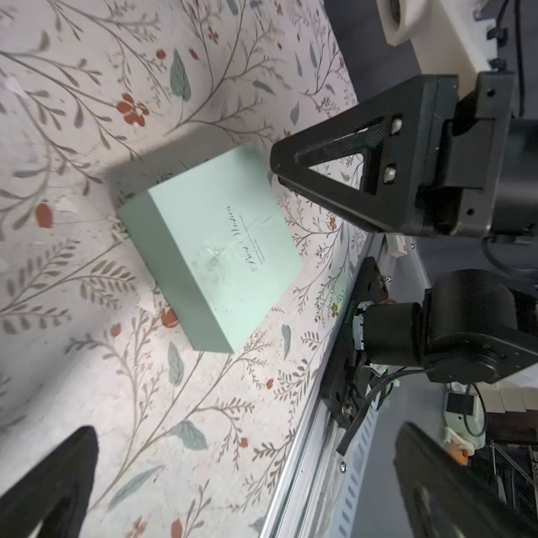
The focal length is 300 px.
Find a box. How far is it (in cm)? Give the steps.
Pixel: (204, 225)
Edges: (183, 173), (260, 323)
Size in pixels = √((260 - 183)² + (323 - 173)²) = 169 px
True size ≈ 9.0 cm
Distance from the camera = focal length · true size / size in pixels = 300 · 9.0 / 169 = 16.0 cm
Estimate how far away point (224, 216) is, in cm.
17.0
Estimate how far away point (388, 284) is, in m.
0.44
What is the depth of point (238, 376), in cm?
21.3
